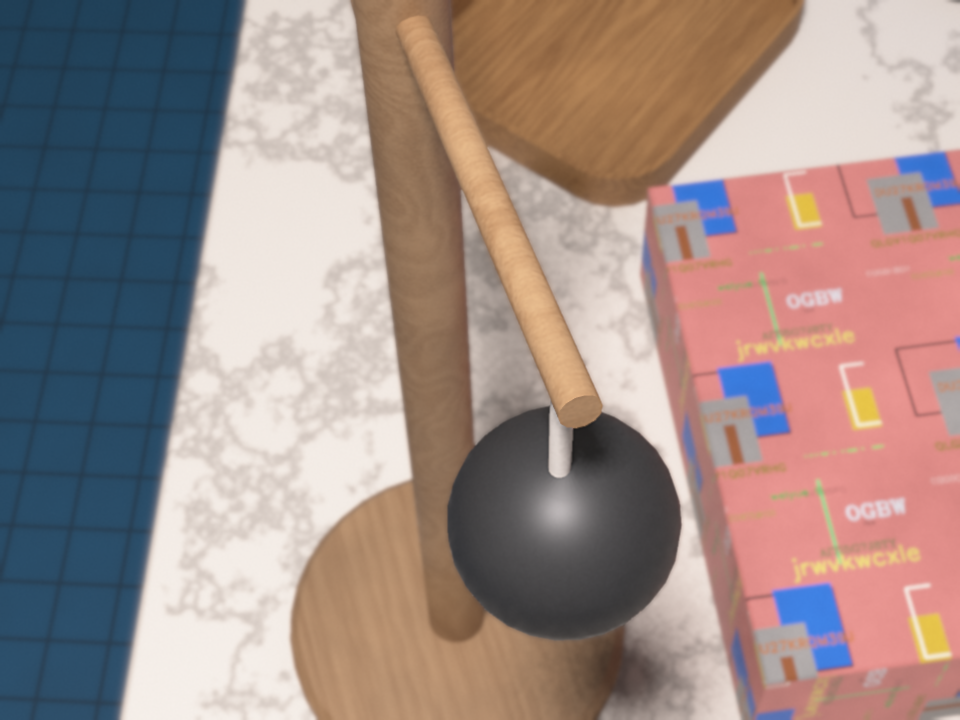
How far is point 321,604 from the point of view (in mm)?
551

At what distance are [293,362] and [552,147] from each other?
0.134 metres

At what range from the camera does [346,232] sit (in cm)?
64.6

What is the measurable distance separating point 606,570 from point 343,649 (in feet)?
0.931

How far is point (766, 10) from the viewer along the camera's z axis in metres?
0.695

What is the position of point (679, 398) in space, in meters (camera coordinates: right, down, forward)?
(0.067, 0.013, 0.579)

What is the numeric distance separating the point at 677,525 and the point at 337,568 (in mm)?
288

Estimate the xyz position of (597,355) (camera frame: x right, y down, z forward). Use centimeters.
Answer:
(4.2, -0.2, 61.5)

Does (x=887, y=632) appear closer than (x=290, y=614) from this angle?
Yes

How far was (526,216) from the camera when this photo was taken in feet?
2.126

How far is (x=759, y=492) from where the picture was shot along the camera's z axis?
52.4 cm

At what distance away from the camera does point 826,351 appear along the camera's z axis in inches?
21.65

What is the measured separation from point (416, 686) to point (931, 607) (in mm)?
159

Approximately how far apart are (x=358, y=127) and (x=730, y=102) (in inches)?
5.71

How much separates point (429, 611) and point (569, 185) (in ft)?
0.625

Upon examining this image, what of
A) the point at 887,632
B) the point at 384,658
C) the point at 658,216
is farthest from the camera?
the point at 658,216

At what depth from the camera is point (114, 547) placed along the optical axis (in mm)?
1284

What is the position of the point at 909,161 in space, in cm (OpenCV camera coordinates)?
(14.8, -6.8, 58.9)

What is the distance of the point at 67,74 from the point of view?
5.019 ft

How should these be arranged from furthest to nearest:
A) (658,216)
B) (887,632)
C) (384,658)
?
(658,216), (384,658), (887,632)

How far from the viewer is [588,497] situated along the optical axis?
10.70 inches

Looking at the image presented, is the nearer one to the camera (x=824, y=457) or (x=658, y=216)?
(x=824, y=457)

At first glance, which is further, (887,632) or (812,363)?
(812,363)
